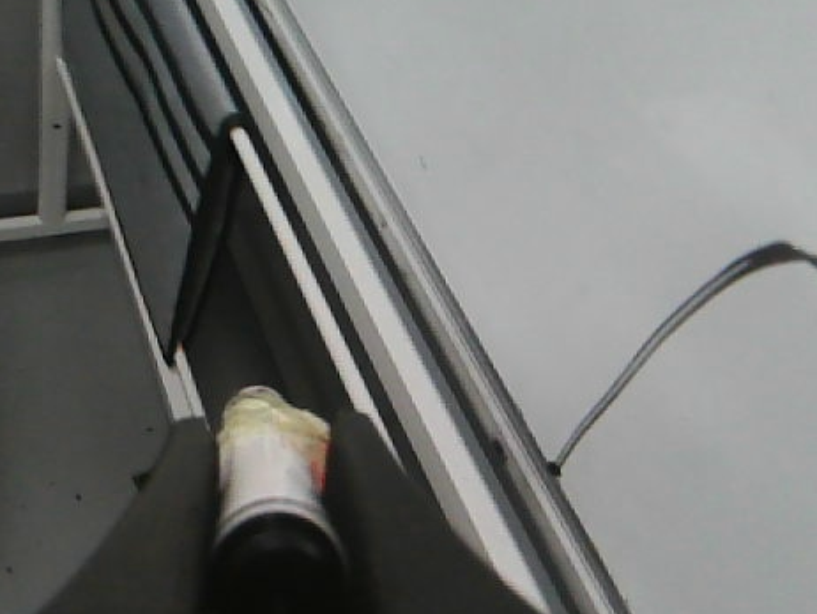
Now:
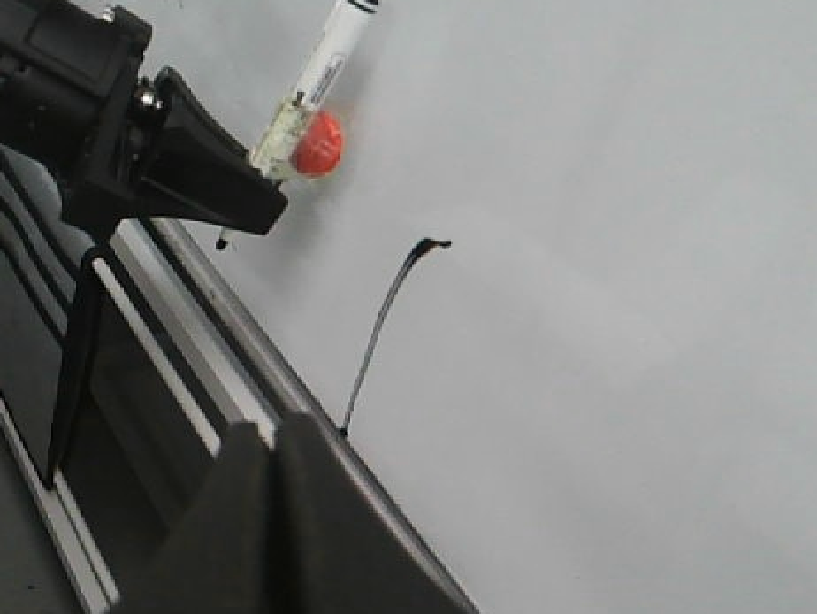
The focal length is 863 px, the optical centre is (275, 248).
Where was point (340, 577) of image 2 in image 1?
on the gripper
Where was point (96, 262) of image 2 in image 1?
[235, 133]
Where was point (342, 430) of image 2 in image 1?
[552, 466]
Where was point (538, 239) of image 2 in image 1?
out of view
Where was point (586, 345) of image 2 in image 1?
out of view
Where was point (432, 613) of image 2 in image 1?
on the gripper
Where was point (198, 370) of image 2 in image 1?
[351, 308]
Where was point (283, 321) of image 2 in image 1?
[484, 286]
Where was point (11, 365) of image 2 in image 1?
[137, 222]
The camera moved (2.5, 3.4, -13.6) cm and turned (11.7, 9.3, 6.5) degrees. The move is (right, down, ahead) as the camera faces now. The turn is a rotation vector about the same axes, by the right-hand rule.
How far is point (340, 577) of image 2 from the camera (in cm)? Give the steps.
In image 1: it moves with the camera, so can't triangulate
Depth ≈ 7.5 cm
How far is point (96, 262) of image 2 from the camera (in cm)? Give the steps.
In image 1: (235, 133)
Lens distortion: small
With the camera's turn undone = (235, 133) rotated by (-11.7, -9.3, -6.5) degrees = (90, 323)
Disparity in y = 323 - 262 = 61 px
Pixels from centre = 323 - 248 = 75 px
Depth = (focal length * move down - pixels from centre * move ahead) / disparity = (863 * 3.4 - 75 * (-13.6)) / 61 = (2934.2 - (-1020)) / 61 = 3954.2 / 61 = 64.8 cm
